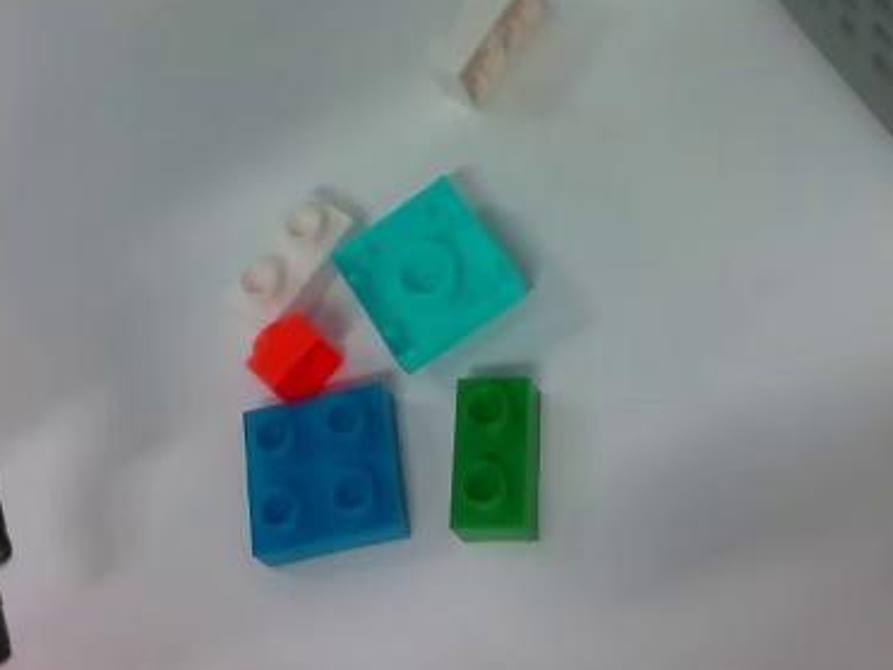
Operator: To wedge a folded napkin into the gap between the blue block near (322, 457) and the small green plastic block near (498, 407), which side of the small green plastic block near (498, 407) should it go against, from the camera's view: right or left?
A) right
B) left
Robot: B) left
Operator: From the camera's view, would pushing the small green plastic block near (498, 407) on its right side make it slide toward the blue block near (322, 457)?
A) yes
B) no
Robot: A) yes
